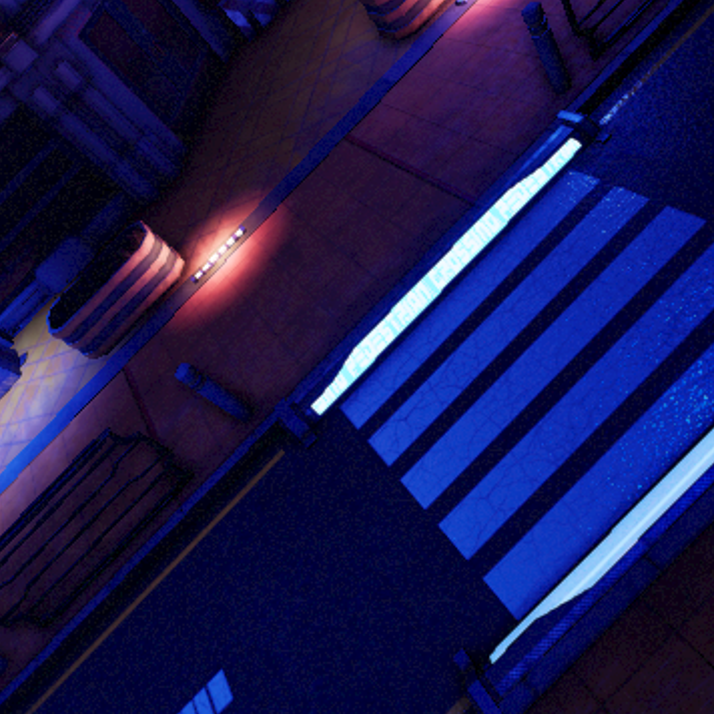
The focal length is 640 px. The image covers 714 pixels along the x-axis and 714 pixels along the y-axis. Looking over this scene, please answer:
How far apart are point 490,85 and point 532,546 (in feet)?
20.9

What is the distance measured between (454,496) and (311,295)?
3717mm

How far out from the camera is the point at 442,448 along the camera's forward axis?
20.4 feet

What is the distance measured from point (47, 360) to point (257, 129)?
5.75 m

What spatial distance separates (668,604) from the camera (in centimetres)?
413

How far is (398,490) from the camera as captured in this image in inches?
246

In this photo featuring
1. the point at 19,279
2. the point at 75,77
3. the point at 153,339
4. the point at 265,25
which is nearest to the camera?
the point at 153,339

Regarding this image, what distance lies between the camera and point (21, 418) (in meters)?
11.6

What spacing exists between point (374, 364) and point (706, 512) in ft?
13.0

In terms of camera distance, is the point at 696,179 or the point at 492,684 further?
the point at 696,179

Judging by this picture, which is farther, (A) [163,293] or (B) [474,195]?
(A) [163,293]

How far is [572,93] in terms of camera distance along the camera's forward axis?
7.69m

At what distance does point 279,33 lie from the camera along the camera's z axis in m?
14.5

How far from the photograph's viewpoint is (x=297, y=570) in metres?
6.44

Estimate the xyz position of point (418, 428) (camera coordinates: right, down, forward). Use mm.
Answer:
(648, 753, 6535)

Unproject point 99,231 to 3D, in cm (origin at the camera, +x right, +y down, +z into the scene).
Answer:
(-515, -247, 1365)

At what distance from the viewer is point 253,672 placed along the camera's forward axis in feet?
19.9

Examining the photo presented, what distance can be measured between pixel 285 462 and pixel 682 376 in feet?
14.2

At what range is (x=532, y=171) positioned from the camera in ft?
24.1

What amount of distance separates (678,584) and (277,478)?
444 cm

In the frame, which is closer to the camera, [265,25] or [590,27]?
[590,27]

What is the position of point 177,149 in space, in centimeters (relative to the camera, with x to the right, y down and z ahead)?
(-358, -415, 1368)

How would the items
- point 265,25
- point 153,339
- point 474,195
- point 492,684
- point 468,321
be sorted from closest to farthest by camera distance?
1. point 492,684
2. point 468,321
3. point 474,195
4. point 153,339
5. point 265,25
